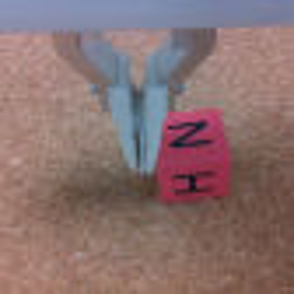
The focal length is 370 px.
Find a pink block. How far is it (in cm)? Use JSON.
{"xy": [190, 162], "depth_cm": 16.8}
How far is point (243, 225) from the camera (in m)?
0.184
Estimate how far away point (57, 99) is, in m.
0.256
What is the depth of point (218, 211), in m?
0.190
